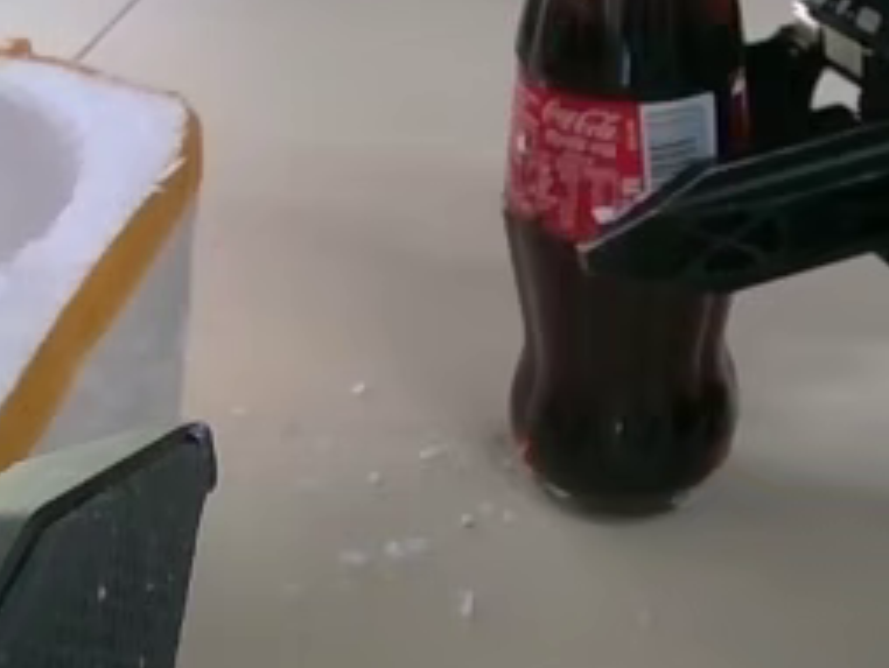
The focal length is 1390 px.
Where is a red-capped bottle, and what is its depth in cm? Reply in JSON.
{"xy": [624, 96], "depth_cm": 28.3}
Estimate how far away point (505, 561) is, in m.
0.329
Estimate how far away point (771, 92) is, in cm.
32.6
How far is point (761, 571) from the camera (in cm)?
33.4
